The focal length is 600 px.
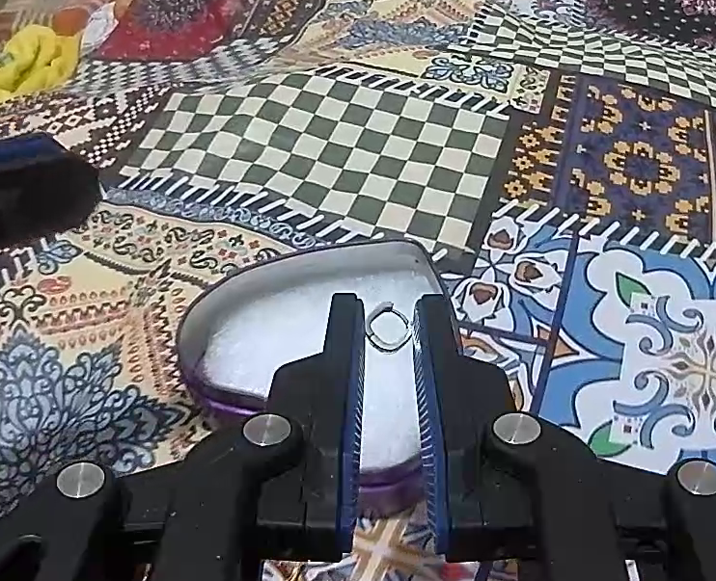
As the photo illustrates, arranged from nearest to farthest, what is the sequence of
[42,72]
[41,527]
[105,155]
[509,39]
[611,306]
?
[41,527]
[611,306]
[105,155]
[509,39]
[42,72]

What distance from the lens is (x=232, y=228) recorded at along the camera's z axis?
27.8 cm

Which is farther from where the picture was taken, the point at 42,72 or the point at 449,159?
the point at 42,72

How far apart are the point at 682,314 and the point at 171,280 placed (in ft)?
0.742

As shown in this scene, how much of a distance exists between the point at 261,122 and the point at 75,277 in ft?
0.435

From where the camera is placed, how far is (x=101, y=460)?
0.684 feet

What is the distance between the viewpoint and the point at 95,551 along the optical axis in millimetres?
64

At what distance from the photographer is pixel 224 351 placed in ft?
0.686

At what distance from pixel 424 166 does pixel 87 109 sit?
231mm

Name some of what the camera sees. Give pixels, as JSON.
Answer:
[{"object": "ring", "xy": [390, 330]}]

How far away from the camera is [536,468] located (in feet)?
0.251

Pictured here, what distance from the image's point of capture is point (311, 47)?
0.486m

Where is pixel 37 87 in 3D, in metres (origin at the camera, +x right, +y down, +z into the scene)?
(-0.374, -0.216, 0.587)

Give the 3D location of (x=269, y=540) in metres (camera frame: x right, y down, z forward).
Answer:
(-0.012, 0.034, 0.075)

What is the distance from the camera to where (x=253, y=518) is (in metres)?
0.074

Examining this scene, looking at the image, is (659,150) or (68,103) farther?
(68,103)

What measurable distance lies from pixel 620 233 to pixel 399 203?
10.9cm

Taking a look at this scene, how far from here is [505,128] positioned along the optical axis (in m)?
0.307
